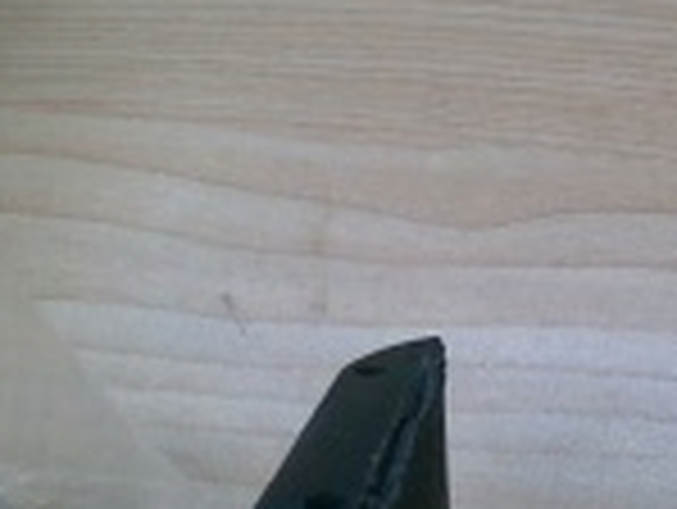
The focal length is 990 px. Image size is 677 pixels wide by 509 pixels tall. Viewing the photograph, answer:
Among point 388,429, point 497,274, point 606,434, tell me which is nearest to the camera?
point 388,429

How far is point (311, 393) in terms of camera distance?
0.510ft

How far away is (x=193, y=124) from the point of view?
201 mm

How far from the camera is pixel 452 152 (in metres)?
0.18

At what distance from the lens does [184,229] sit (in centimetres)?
18.5

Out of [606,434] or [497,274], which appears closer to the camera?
[606,434]

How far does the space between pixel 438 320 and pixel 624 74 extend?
0.193 feet

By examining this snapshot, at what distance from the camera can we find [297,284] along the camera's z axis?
16.9 cm

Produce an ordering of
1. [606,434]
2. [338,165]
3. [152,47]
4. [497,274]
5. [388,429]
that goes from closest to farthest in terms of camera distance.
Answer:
[388,429] < [606,434] < [497,274] < [338,165] < [152,47]

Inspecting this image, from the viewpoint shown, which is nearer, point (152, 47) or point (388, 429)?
point (388, 429)

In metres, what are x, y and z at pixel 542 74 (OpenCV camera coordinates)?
(0.037, -0.033, 0.181)

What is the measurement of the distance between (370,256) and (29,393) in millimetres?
58

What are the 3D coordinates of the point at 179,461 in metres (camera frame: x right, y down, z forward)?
(-0.023, 0.031, 0.156)

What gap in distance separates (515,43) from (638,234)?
0.05 metres

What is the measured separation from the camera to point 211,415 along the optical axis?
0.522 feet

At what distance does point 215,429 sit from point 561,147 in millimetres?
73

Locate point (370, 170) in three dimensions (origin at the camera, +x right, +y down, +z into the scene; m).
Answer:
(0.006, -0.015, 0.180)

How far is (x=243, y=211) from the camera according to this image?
0.18 meters

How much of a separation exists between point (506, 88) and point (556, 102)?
1.0 cm

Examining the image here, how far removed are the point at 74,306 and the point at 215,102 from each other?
4.8cm

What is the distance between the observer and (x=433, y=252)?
164mm

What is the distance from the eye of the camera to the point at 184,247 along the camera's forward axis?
182 mm

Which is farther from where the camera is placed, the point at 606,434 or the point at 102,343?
the point at 102,343
